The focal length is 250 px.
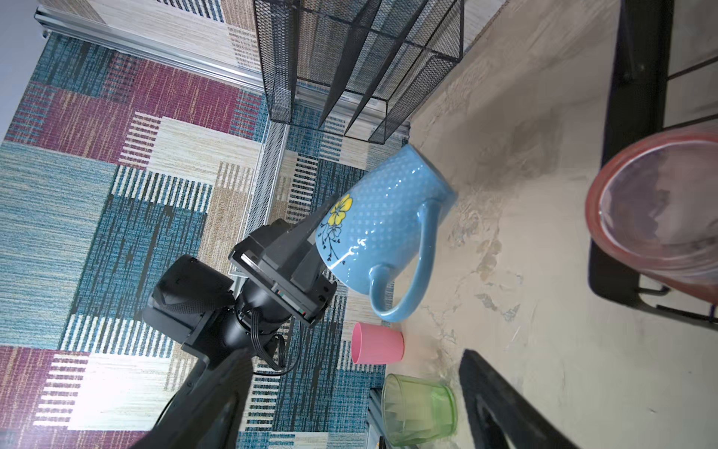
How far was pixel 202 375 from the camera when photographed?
25.0cm

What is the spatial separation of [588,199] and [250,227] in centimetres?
63.2

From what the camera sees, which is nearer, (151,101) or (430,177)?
(430,177)

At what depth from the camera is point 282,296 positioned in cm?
22.7

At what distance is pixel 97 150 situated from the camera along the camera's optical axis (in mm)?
602

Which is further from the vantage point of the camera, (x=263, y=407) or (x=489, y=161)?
(x=263, y=407)

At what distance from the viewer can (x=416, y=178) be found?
0.151 m

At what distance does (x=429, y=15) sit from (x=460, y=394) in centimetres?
59.6

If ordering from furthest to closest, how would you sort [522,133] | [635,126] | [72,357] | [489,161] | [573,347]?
[72,357]
[489,161]
[522,133]
[573,347]
[635,126]

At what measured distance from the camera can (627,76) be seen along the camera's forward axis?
18.4cm

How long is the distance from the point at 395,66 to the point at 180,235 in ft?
2.130

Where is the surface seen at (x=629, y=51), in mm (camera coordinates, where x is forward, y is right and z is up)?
(183, 199, 115)

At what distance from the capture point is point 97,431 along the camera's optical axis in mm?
534

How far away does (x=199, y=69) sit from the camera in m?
0.681

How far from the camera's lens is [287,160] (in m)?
0.724

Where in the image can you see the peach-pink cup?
[660, 218]

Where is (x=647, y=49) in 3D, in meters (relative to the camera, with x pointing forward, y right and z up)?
(0.189, 0.220, 0.121)

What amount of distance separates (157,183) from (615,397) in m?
0.852
